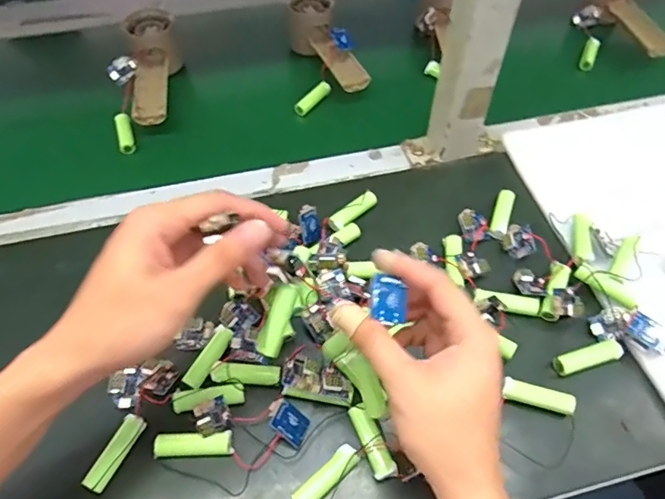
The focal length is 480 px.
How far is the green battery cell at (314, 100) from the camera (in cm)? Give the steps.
Endpoints: (296, 113), (329, 83)
Physical span ≈ 5.0 cm
Span in the image = √((329 - 296)² + (113 - 83)²) = 45 px
Depth = focal length · physical span / span in the image = 480 · 5.0 / 45 = 53.3 cm
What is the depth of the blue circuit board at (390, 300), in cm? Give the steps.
Endpoints: (387, 274), (387, 326)
Physical span ≈ 3.1 cm
Span in the image = 326 - 274 = 52 px
Depth = focal length · physical span / span in the image = 480 · 3.1 / 52 = 28.6 cm
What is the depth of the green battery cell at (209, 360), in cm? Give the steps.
Endpoints: (228, 328), (188, 386)
Physical span ≈ 5.3 cm
Span in the image = √((228 - 188)² + (386 - 328)²) = 70 px
Depth = focal length · physical span / span in the image = 480 · 5.3 / 70 = 36.3 cm
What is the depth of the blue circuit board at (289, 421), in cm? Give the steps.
Endpoints: (274, 410), (304, 437)
Physical span ≈ 2.8 cm
Span in the image = √((304 - 274)² + (437 - 410)²) = 40 px
Depth = focal length · physical span / span in the image = 480 · 2.8 / 40 = 33.6 cm
